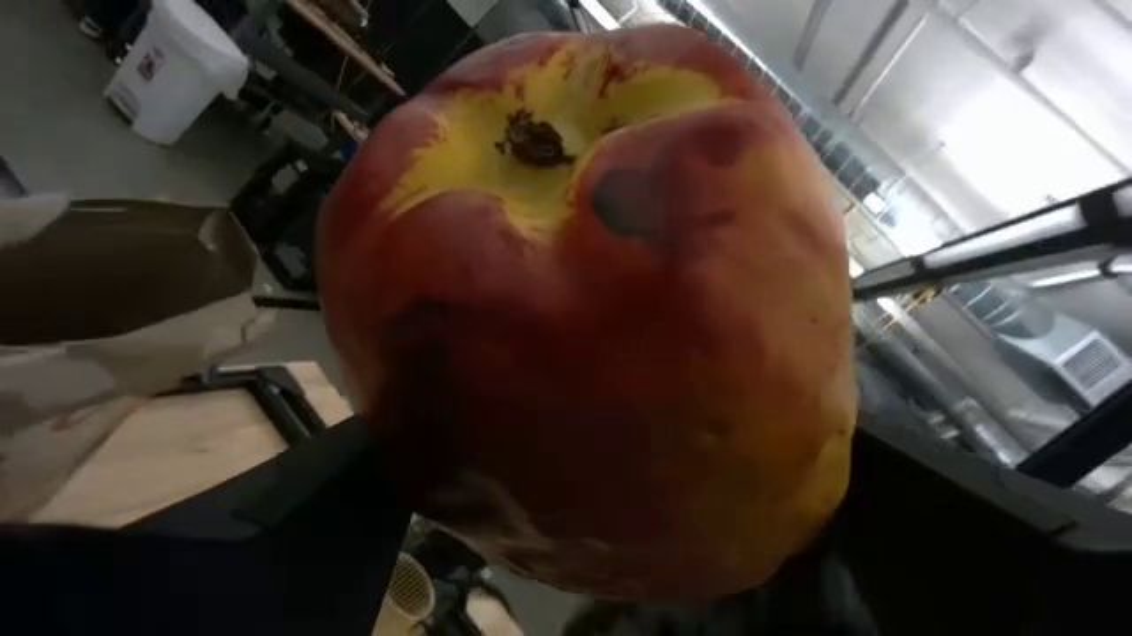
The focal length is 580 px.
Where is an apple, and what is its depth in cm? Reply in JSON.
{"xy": [593, 302], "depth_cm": 6.3}
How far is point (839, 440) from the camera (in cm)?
7.4
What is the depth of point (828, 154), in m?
3.636
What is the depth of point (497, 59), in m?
0.078
